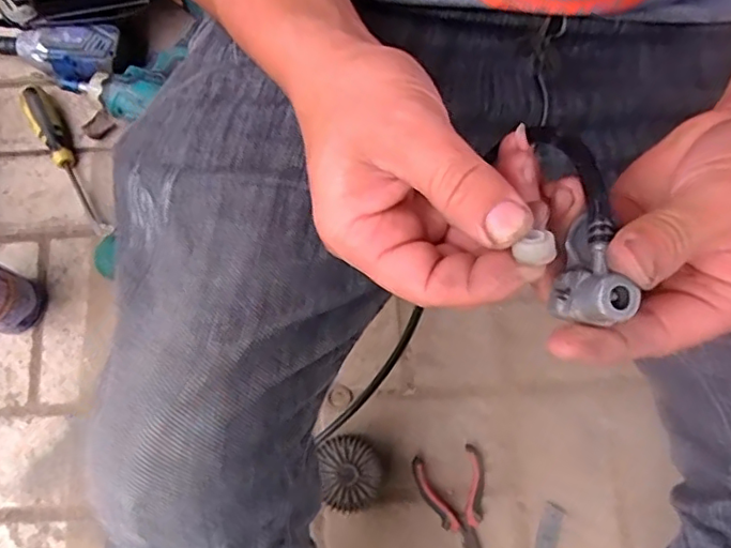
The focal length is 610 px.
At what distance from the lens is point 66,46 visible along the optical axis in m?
0.669

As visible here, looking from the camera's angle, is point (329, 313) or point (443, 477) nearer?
point (329, 313)

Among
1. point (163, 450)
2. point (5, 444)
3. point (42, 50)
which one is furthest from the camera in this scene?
point (42, 50)

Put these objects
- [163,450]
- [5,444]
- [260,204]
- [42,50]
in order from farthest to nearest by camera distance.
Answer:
[42,50] → [5,444] → [260,204] → [163,450]

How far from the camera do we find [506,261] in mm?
212

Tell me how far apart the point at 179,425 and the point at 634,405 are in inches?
20.26

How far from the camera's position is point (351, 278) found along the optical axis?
347 mm

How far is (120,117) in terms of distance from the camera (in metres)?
0.670

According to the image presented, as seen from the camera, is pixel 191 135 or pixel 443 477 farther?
pixel 443 477

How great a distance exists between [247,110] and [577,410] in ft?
1.552

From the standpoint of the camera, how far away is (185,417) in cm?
29.7

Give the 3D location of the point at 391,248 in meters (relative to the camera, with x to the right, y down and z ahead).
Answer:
(0.009, -0.009, 0.222)

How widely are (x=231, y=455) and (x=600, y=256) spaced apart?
0.200 metres

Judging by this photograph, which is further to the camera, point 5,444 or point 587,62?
point 5,444

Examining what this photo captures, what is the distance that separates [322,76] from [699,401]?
0.968ft

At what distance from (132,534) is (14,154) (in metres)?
0.554

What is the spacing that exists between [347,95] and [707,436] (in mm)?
301

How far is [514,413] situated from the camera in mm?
632

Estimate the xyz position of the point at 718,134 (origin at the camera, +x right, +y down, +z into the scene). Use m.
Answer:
(0.139, -0.055, 0.247)

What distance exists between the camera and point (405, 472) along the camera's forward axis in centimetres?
61.4

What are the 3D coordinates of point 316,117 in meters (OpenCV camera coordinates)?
(-0.019, -0.060, 0.233)

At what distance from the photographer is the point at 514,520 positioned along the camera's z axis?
2.005 ft

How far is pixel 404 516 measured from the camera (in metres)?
0.605
